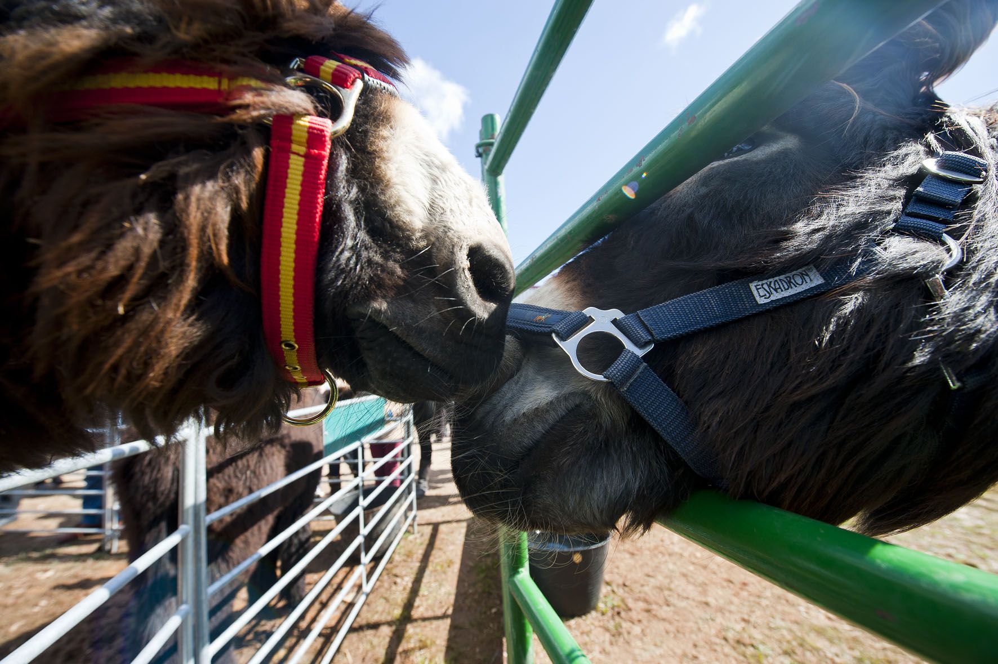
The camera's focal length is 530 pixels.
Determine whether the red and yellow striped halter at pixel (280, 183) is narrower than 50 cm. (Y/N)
Y
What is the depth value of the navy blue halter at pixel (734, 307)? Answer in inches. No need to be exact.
About 15 in
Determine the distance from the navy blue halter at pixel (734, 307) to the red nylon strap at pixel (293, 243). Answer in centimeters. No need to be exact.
About 30 cm
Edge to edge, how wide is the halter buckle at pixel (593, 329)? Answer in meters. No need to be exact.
About 0.06 m
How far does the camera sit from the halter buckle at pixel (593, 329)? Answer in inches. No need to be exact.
About 16 in
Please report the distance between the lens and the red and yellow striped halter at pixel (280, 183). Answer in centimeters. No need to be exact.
About 31 cm
